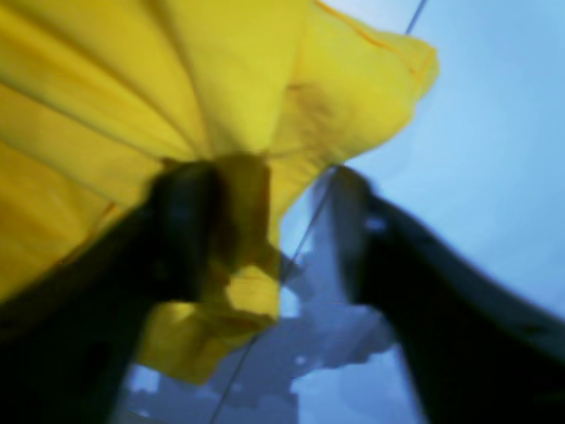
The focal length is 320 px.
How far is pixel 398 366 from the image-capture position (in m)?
0.15

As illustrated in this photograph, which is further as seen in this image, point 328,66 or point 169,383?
point 169,383

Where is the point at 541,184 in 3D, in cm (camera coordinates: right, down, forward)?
(9.9, -1.1, 12.7)

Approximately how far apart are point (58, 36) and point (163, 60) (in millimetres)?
31

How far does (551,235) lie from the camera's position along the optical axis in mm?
134

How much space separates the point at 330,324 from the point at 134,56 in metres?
0.13

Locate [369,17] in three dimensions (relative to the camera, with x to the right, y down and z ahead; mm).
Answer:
(27, -61, 103)

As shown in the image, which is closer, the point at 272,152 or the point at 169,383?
the point at 272,152

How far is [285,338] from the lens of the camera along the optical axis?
14.6 cm

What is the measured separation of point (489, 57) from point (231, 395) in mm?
175

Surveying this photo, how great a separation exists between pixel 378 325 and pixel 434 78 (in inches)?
4.02

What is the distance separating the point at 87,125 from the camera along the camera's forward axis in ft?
0.33

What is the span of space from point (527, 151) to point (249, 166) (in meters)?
0.10

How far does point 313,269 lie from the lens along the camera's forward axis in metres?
0.14

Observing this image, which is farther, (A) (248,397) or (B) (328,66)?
(A) (248,397)

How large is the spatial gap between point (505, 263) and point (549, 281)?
0.076ft

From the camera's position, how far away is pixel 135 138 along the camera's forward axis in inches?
4.01

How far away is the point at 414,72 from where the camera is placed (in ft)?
0.33

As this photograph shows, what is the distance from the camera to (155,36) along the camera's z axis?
0.307ft

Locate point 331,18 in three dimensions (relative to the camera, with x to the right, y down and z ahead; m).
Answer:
(0.014, -0.056, 0.094)

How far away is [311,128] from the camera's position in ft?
0.33
